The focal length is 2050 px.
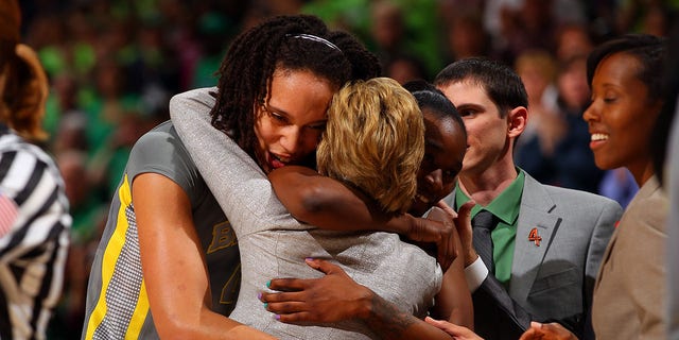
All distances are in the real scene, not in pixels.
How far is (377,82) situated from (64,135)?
40.5ft

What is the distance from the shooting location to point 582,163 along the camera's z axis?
12.2 metres

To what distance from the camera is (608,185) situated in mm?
12023

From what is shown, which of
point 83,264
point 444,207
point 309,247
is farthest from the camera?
point 83,264

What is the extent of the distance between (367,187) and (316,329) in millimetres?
370

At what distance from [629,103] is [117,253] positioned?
5.81 feet

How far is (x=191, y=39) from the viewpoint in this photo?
60.1 feet

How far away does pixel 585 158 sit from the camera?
39.9 feet

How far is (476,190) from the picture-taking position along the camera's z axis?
24.4ft

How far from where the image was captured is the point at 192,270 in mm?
5137

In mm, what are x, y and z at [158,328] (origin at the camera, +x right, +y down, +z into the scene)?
(-451, 396, 5113)

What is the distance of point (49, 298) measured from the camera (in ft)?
18.2

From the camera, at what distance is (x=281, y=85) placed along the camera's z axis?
538 cm

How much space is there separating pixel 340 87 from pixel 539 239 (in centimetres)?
174

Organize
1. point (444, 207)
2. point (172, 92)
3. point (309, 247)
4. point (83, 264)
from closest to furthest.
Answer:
point (309, 247) → point (444, 207) → point (83, 264) → point (172, 92)

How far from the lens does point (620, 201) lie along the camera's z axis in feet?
38.8

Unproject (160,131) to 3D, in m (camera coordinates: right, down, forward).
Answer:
(-0.50, -0.11, 5.68)

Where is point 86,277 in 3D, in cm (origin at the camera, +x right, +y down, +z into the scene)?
(-178, 76, 1438)

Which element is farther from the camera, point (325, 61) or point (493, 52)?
point (493, 52)

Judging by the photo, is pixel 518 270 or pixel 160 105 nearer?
pixel 518 270

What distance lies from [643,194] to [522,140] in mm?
8003

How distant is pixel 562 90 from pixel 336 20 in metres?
3.33

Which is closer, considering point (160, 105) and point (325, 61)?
point (325, 61)
